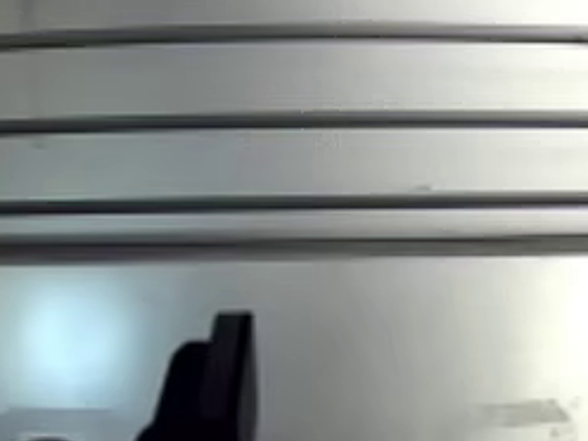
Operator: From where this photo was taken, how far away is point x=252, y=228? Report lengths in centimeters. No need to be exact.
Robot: 53 cm
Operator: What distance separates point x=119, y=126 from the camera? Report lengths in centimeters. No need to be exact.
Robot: 51 cm
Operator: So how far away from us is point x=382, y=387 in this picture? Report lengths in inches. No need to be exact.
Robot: 22 in
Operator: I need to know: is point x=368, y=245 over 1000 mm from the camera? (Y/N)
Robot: N
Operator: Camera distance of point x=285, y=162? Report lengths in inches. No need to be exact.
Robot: 20 in
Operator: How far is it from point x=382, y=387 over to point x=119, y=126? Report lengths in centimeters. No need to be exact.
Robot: 23 cm
